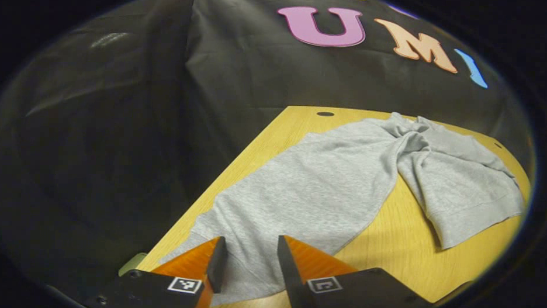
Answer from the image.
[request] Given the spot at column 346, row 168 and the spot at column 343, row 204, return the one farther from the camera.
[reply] spot at column 346, row 168
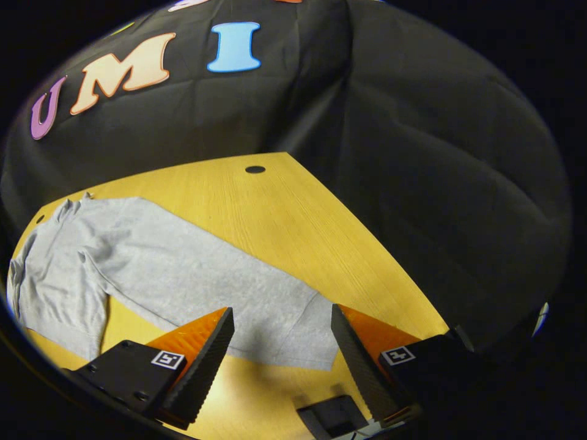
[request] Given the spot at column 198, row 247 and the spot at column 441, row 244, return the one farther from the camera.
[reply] spot at column 441, row 244
